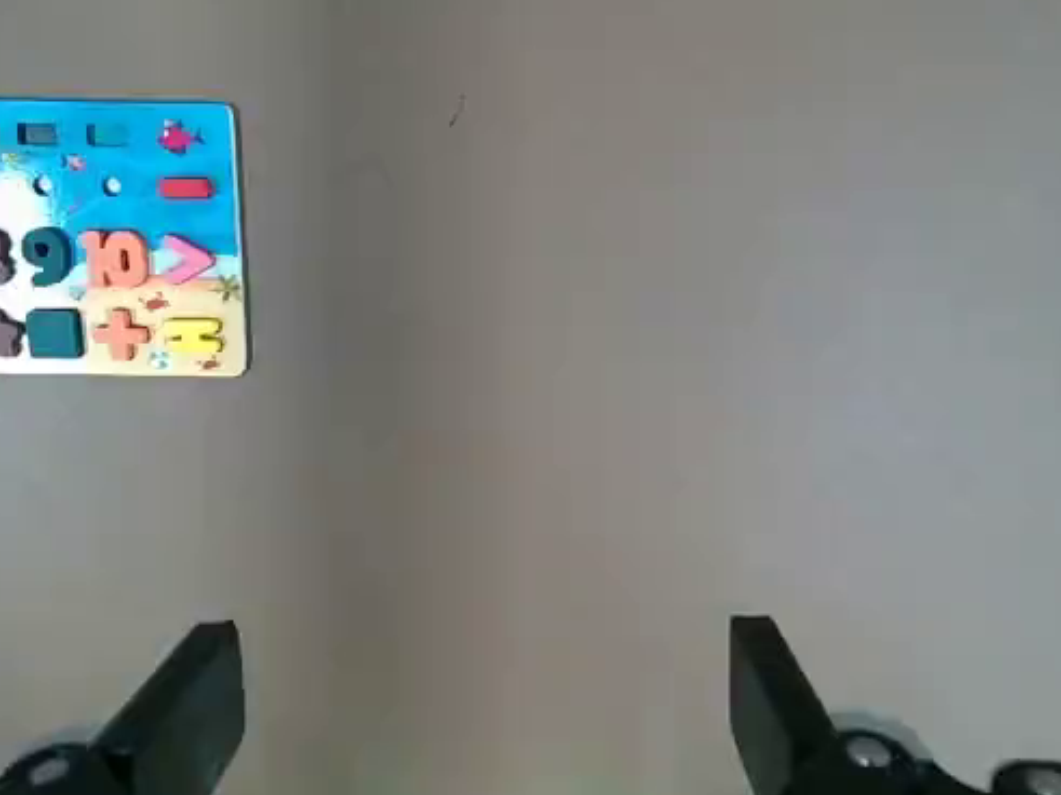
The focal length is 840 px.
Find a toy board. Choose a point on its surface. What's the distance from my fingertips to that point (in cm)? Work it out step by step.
Where the fingertips would meet: at (492, 623), depth ≈ 15.6 cm
Toy board: at (29, 234), depth ≈ 53.9 cm
Ahead = object depth - fingertip depth = 53.9 - 15.6 = 38.3 cm
Right of the fingertips ≈ -32.2 cm
Down from the fingertips ≈ -11.7 cm
Total distance = sqrt(ahead^2 + right^2 + down^2) = sqrt(38.3^2 + (-32.2)^2 + (-11.7)^2) = 51.4 cm
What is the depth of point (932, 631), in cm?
59.8
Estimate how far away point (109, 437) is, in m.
0.57
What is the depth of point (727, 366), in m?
0.56
